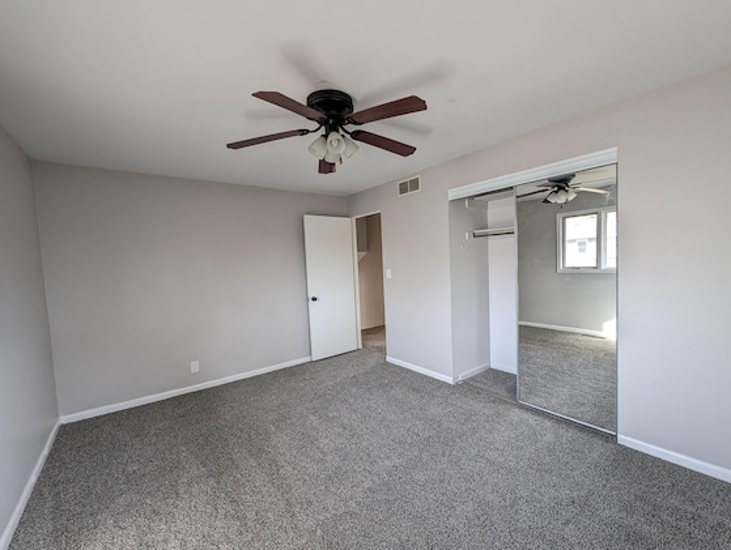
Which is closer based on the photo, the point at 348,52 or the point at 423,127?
the point at 348,52

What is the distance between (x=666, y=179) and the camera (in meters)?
1.98

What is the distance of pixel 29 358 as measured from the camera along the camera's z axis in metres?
2.48

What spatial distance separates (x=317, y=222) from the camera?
4.57 m

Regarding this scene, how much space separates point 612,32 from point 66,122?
131 inches

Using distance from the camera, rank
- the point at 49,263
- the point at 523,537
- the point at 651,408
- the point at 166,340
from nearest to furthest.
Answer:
the point at 523,537, the point at 651,408, the point at 49,263, the point at 166,340

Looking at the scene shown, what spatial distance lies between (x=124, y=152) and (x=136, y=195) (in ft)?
2.22

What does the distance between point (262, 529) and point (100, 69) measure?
8.37ft

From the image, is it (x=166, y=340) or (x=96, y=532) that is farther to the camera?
(x=166, y=340)

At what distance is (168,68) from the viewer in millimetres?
1754

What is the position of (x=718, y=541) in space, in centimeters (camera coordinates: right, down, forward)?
(170, 128, 147)

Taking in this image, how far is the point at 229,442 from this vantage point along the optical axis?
8.82ft

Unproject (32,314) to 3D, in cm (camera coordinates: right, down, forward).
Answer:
(-251, 30, 263)

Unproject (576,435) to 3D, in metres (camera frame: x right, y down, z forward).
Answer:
(1.62, 1.23, 2.42)

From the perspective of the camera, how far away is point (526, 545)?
155 centimetres

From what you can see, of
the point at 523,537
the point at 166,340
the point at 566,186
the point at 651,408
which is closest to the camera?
the point at 523,537

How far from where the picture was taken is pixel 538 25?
145 centimetres

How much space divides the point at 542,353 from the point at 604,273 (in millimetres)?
1018

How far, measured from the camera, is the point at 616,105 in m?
2.16

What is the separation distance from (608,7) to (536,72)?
47 centimetres

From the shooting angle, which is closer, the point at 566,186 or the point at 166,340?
the point at 566,186

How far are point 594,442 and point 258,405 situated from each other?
2.93 metres

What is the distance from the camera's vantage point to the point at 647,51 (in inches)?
63.9
